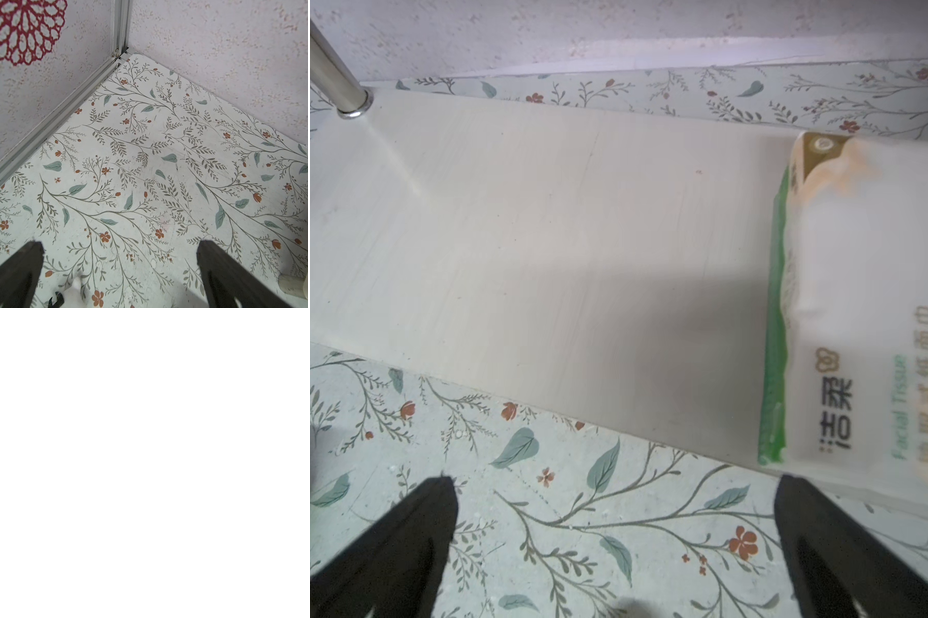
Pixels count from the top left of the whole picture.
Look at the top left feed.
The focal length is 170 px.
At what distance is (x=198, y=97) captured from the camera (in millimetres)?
433

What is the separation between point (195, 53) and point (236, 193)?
1.009 ft

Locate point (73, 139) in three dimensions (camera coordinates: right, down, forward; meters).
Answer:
(-0.160, -0.027, 0.317)

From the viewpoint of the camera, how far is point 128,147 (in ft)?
1.111

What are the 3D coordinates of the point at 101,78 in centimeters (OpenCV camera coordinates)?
(-13.6, -18.2, 42.5)

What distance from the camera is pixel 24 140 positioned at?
1.091ft

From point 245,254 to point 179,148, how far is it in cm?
19.9

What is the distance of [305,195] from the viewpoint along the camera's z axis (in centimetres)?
38.6

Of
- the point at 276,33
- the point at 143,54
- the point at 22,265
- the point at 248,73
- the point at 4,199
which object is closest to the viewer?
the point at 22,265

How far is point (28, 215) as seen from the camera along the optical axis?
0.249 meters

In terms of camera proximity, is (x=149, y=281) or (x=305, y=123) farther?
(x=305, y=123)

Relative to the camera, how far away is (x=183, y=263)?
0.283 metres

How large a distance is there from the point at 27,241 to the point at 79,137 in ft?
0.601

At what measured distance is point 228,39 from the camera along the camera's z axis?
38.5cm

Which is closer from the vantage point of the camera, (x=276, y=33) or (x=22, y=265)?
(x=22, y=265)

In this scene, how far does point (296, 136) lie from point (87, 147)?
474 millimetres

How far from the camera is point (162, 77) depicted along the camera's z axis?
1.430ft
